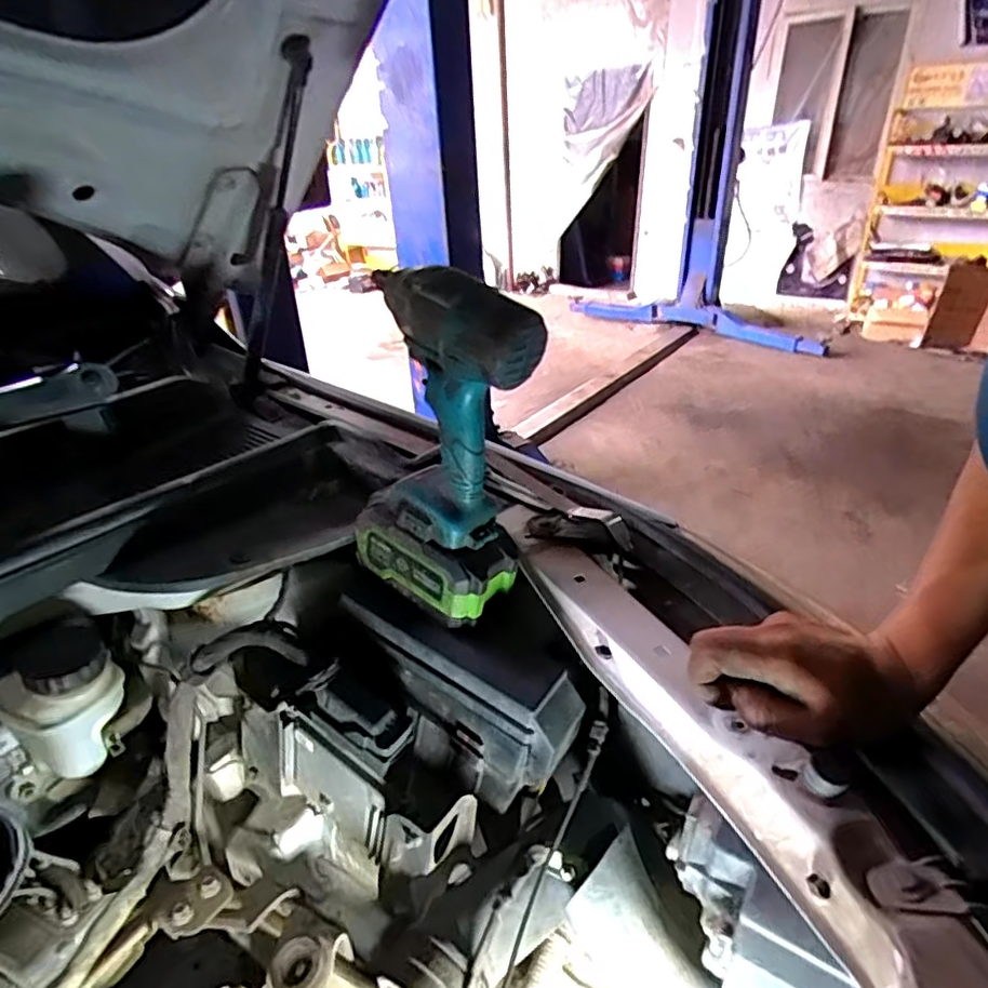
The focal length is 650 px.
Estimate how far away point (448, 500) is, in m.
0.454
